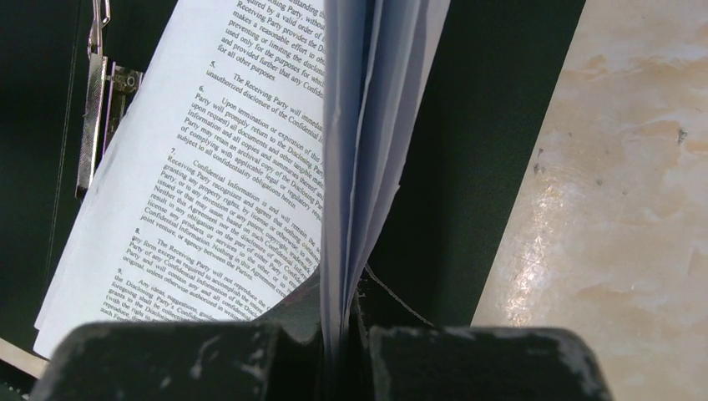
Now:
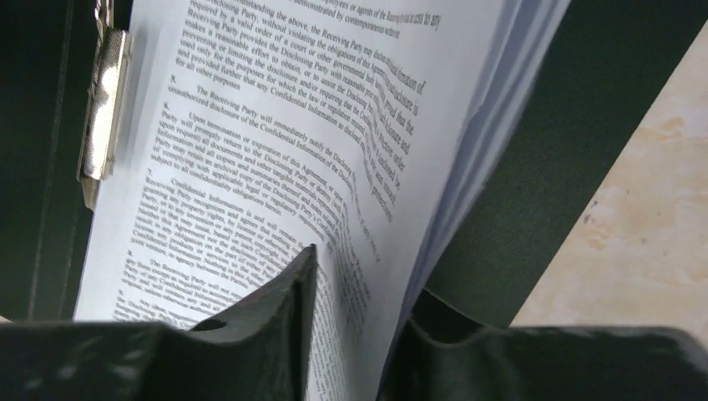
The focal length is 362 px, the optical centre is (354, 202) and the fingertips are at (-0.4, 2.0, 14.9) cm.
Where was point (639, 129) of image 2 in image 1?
[564, 72]
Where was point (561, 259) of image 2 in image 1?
[520, 212]
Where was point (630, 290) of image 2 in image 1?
[600, 237]
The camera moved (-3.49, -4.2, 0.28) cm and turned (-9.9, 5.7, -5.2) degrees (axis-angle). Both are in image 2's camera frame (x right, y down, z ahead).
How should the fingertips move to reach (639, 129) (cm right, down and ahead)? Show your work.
In image 1: (564, 72)
Lens distortion: small
Corrected for the turn = (564, 72) rotated by (9.9, -5.7, 5.2) degrees = (545, 25)
Parallax in y = 25 - 129 = -104 px
Pixels from centre = 25 - 202 = -177 px
Depth = (focal length * move down - pixels from centre * move ahead) / parallax = (362 * (-4.2) - (-177) * 0.28) / (-104) = (-1520.4 - (-49.56)) / (-104) = -1470.84 / (-104) = 14.1 cm
Right of the camera ≈ 11.3 cm
Down from the camera ≈ -2.9 cm
Offset = (right, down, depth) - fingertips = (11.3, -2.9, 14.1) - (-0.4, 2.0, 14.9) = (11.7, -4.9, -0.8) cm
Between the fingers? no
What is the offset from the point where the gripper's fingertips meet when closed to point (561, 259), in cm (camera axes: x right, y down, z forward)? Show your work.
In image 1: (520, 212)
Lens distortion: small
Corrected for the turn = (520, 212) rotated by (9.9, -5.7, 5.2) degrees = (480, 163)
Parallax in y = 163 - 259 = -96 px
Pixels from centre = 163 - 202 = -39 px
Depth = (focal length * move down - pixels from centre * move ahead) / parallax = (362 * (-4.2) - (-39) * 0.28) / (-96) = (-1520.4 - (-10.92)) / (-96) = -1509.48 / (-96) = 15.7 cm
Right of the camera = (x - centre x) * depth / focal length = (561 - 354) * 15.7 / 362 = 9.0 cm
Down from the camera = (y - centre y) * depth / focal length = (259 - 202) * 15.7 / 362 = 2.5 cm
Offset = (right, down, depth) - fingertips = (9.0, 2.5, 15.7) - (-0.4, 2.0, 14.9) = (9.4, 0.5, 0.8) cm
Between the fingers? no
